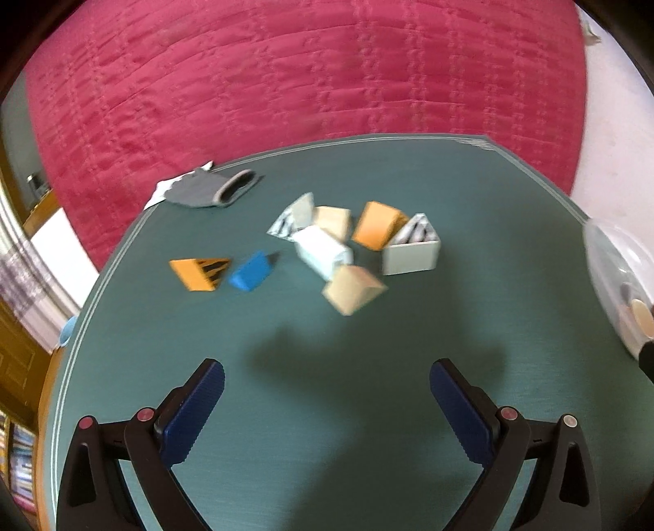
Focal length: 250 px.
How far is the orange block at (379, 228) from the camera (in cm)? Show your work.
True size ≈ 4.4 cm
Edge pixels: (370, 249), (390, 205)
Size in pixels = sqrt((390 - 370)^2 + (249 - 205)^2) = 48 px
Distance from the camera = focal length * true size / size in pixels = 250 * 4.4 / 48 = 22.9 cm
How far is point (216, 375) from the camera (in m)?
0.098
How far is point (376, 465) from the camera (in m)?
0.111
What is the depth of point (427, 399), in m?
0.131
